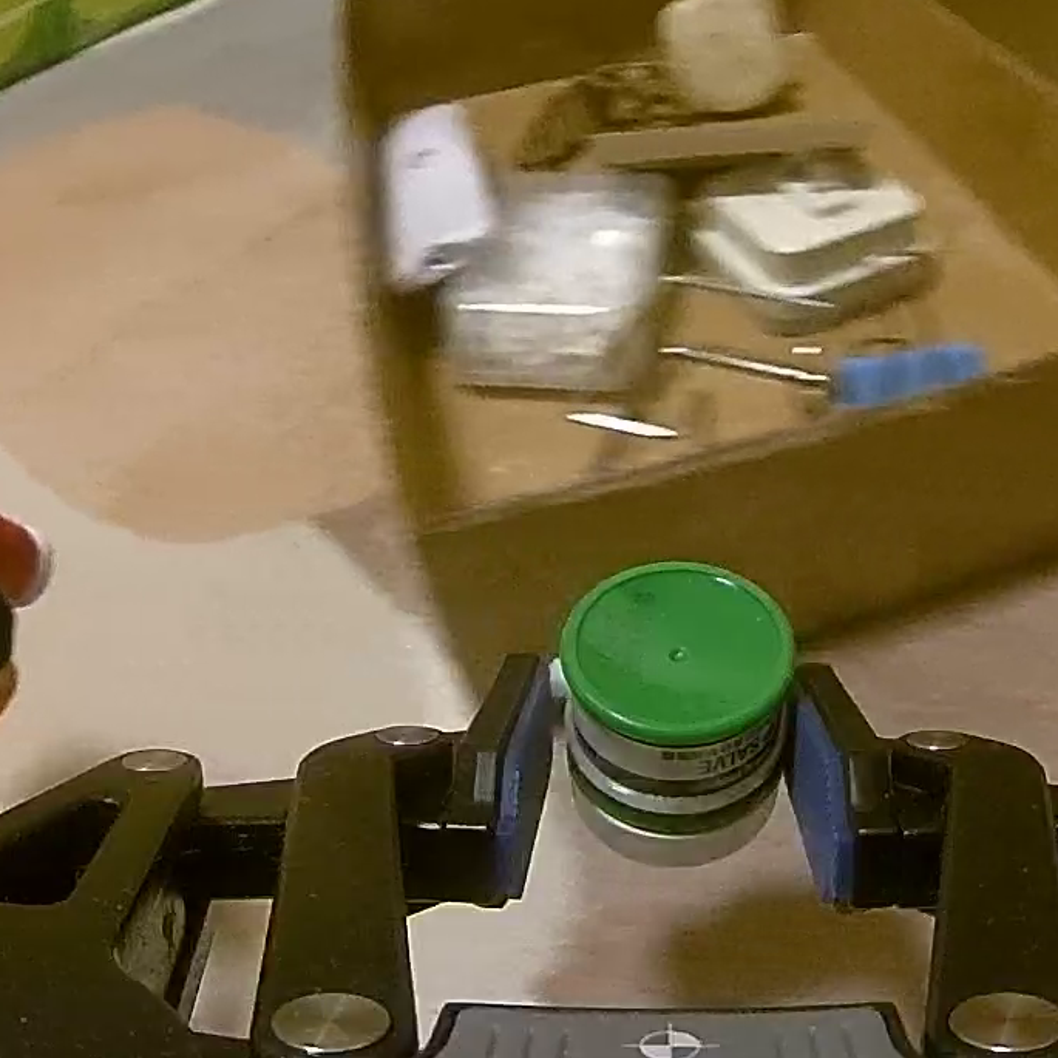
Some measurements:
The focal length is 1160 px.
the green lid at x=678, y=697 how wide
Roughly is fine. Answer: 1 in
Give me the range from the camera to the green lid at x=678, y=697. Roughly is fine. Answer: 5 in
